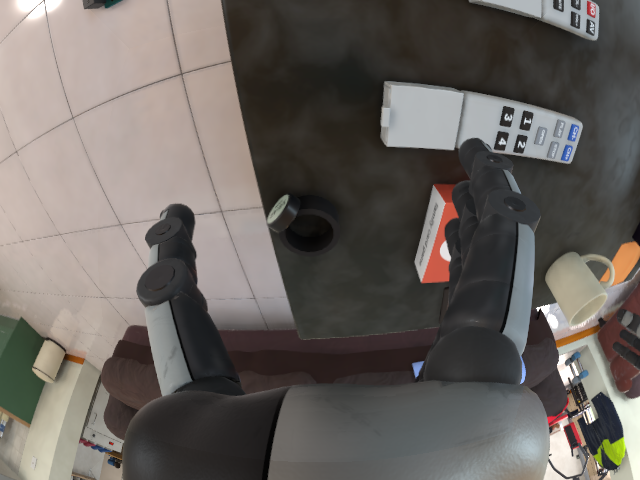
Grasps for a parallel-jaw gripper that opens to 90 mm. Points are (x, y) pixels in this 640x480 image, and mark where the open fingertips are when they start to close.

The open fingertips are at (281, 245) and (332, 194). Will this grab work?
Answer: Yes

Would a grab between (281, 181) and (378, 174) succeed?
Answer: No

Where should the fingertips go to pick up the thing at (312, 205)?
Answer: [[260, 219], [349, 224]]

